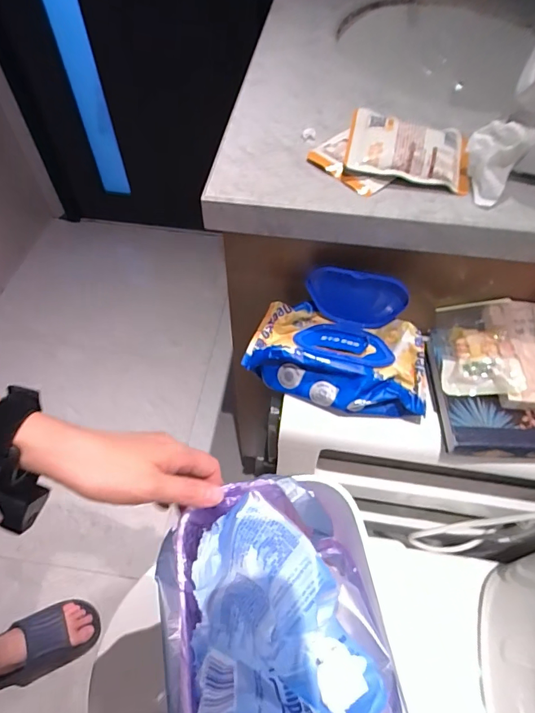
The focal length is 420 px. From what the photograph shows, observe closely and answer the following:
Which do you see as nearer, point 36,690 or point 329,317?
point 329,317

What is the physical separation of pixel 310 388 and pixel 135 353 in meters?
1.073

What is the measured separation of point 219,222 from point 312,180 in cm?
10.3

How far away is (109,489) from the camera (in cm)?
27.2

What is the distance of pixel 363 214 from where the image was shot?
1.310 feet

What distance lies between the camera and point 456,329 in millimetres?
478

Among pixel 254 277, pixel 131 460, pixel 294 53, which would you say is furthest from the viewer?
pixel 294 53

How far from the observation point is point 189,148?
134.3 centimetres

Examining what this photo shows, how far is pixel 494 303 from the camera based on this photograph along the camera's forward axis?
1.602 feet

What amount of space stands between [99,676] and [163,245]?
4.659 ft

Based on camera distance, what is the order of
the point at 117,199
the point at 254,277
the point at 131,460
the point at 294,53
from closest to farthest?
the point at 131,460, the point at 254,277, the point at 294,53, the point at 117,199

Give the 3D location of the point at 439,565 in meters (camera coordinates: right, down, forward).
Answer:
(0.259, 0.316, 0.634)

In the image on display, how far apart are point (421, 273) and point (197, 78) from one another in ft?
2.753

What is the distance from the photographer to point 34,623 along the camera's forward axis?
872 mm

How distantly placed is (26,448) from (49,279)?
1.512 meters

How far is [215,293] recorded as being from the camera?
1.451 m

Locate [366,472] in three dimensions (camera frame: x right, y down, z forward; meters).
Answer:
(0.134, 0.158, 0.570)

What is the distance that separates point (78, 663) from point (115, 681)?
50.2cm

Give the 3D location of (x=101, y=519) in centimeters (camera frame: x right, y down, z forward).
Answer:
(-40.5, 39.9, 102.6)

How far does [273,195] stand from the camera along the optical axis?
0.409m

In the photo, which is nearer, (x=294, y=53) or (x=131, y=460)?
(x=131, y=460)

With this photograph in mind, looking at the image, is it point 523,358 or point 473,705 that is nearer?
point 523,358

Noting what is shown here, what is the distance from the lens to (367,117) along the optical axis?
43.3cm
